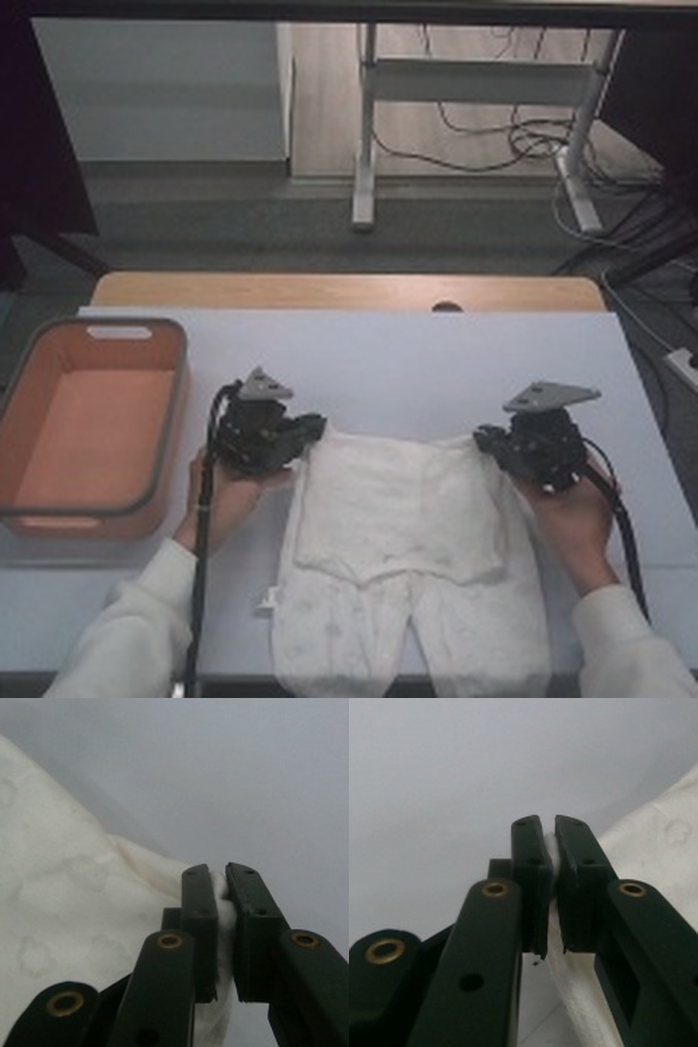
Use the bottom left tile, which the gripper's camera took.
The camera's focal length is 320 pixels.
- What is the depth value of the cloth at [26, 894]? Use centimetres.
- Estimated at 13.3 centimetres.
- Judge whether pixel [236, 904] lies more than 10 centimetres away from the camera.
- no
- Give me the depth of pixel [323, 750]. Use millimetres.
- Looks like 234 millimetres.
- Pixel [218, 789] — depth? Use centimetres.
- Looks like 21.3 centimetres.
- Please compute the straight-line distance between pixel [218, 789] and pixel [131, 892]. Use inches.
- roughly 4.8 inches
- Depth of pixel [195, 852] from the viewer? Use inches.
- I'd estimate 7.3 inches.
